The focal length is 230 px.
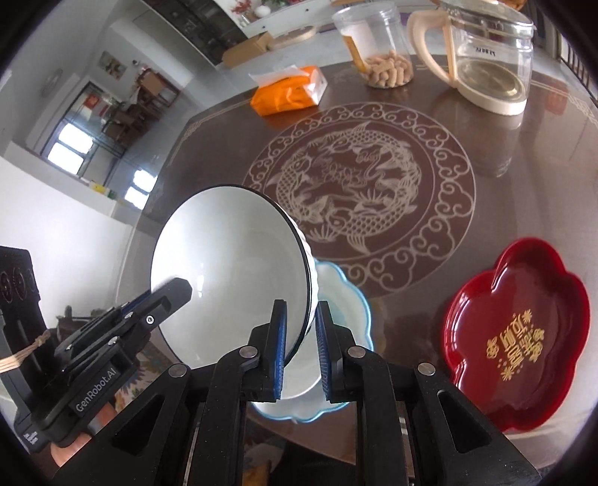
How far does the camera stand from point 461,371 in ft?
0.462

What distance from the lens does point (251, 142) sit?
0.434 m

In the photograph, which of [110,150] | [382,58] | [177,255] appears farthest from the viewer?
[110,150]

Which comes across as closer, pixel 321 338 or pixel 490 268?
pixel 321 338

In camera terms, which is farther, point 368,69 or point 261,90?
point 261,90

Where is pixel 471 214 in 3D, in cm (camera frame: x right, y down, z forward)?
(19.9, -3.8, 20.5)

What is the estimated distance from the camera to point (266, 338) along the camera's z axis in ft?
0.291

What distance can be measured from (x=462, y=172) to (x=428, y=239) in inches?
4.13

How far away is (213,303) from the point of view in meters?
0.156

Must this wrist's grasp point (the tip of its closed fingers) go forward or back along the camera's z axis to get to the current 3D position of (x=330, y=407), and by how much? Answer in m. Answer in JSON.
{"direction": "forward", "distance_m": 0.037}

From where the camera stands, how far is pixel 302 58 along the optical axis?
1.549 m

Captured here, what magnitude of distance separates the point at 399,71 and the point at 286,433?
1.863ft

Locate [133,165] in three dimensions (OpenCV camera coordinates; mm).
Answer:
(-2646, -1343, 2919)

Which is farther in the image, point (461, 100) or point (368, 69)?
point (368, 69)

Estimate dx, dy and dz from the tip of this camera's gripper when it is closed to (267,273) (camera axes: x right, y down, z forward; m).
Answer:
(-0.019, -0.020, 0.016)

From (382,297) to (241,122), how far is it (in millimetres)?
492

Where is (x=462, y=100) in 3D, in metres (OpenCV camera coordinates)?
(0.271, -0.239, 0.242)

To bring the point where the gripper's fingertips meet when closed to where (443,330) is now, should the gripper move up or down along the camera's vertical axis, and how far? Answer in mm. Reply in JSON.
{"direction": "down", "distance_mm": 27}

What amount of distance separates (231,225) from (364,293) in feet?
0.541

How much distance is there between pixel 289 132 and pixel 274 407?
0.422m

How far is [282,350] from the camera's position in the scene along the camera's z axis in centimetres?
8.5

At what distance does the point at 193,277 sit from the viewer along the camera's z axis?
15.4 cm

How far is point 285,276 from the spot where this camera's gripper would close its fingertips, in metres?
0.021

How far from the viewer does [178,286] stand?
14.2 cm

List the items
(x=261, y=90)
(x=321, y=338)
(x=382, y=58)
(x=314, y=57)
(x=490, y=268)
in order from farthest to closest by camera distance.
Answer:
(x=314, y=57)
(x=261, y=90)
(x=382, y=58)
(x=490, y=268)
(x=321, y=338)

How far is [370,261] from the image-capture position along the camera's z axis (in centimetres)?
24.9

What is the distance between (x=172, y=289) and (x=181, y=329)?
0.097 ft
